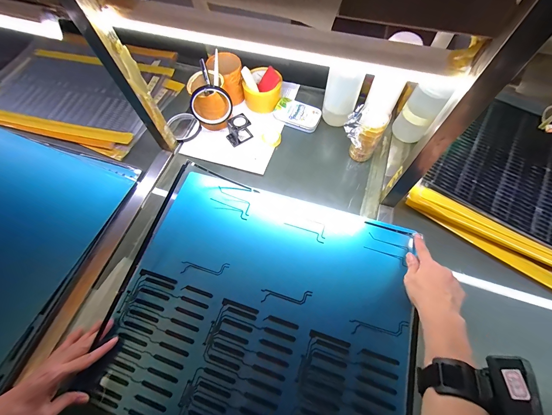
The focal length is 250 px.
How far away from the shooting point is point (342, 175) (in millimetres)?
564

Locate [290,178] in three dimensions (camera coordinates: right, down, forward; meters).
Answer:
(0.032, -0.065, 0.562)

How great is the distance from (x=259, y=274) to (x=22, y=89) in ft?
3.044

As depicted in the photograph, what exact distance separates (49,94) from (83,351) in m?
0.781

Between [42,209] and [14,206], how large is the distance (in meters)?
0.062

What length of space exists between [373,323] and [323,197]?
25.7 cm

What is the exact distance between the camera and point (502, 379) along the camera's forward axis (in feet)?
0.845

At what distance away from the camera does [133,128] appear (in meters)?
0.656

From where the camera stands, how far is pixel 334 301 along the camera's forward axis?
443 mm

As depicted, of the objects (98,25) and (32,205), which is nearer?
(98,25)

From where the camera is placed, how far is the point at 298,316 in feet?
1.429

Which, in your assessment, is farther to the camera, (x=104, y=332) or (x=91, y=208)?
(x=91, y=208)

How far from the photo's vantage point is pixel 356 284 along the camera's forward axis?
1.481ft

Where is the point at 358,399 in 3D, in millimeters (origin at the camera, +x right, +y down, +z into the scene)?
(123, 286, 375)

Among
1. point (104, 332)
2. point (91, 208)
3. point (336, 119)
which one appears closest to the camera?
point (104, 332)

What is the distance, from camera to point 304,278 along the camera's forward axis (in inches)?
18.20

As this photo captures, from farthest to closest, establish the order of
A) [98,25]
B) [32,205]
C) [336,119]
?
[32,205]
[336,119]
[98,25]

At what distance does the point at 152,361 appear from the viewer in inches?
16.55

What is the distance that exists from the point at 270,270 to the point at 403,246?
10.07 inches

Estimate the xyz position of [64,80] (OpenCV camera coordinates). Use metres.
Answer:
(-0.665, -0.399, 0.788)

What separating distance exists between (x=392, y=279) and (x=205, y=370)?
352 mm

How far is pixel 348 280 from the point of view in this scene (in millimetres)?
456

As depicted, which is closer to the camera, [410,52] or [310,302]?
[410,52]
